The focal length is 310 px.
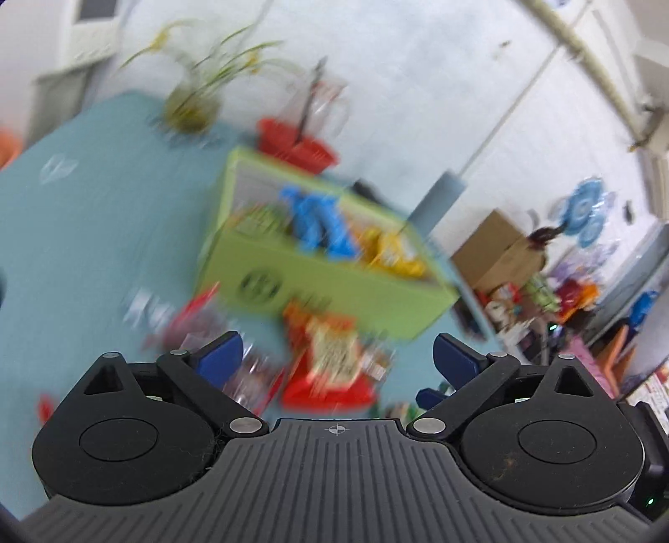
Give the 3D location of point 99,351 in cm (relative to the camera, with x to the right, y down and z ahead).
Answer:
(-17.9, 6.6, 17.2)

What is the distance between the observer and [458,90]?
682 mm

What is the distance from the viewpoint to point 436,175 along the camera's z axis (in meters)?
0.85

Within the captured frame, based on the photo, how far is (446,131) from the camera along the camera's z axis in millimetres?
758

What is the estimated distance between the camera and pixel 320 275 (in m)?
0.28

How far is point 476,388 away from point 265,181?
0.35m

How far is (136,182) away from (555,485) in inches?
17.30

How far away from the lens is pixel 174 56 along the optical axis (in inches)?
19.54

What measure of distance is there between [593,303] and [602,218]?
27.04 inches

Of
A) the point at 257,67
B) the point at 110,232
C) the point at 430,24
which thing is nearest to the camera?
the point at 110,232

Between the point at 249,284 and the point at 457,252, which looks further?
the point at 457,252

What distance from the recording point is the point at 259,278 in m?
0.26

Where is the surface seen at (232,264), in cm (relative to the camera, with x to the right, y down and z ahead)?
(-8.8, 0.2, 24.3)

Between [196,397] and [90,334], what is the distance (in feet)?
0.61

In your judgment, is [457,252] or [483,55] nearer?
[483,55]

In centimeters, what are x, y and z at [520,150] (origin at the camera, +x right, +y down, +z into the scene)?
(57.1, -35.4, 83.2)

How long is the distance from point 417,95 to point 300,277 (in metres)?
0.63

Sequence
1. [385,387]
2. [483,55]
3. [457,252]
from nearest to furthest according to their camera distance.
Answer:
[385,387] → [483,55] → [457,252]

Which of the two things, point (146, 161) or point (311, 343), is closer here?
point (311, 343)

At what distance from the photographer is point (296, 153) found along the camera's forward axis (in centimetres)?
54.5

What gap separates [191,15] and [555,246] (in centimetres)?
156.2

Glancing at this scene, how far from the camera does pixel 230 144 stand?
0.56m

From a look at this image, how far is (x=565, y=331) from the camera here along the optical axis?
897mm
